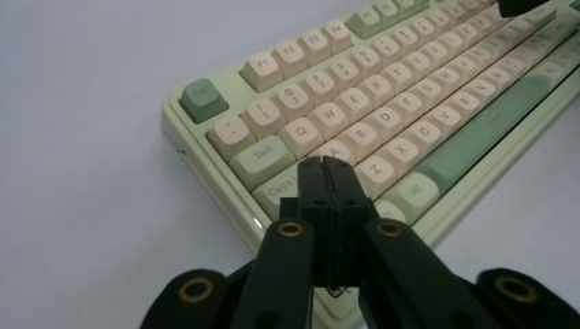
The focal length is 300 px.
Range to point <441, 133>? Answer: About 0.154 meters
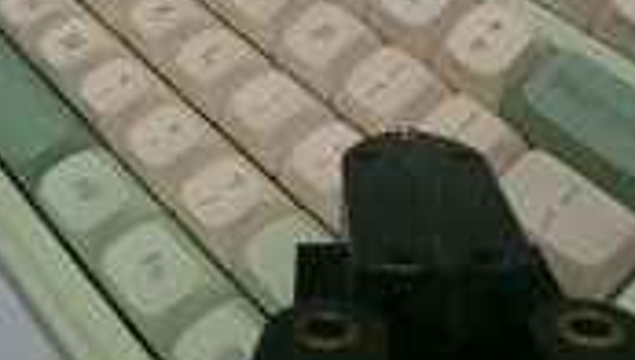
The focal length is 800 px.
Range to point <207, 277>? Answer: About 0.142 meters
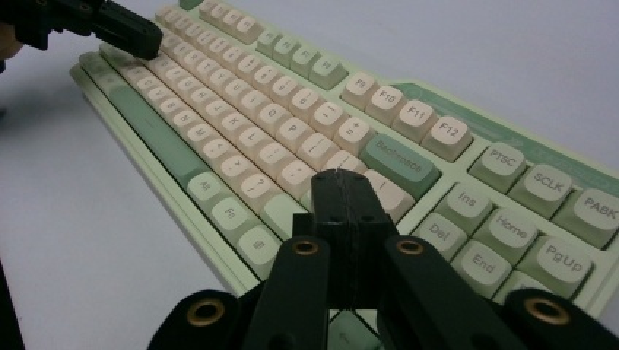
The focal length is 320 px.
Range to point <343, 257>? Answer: About 0.078 meters
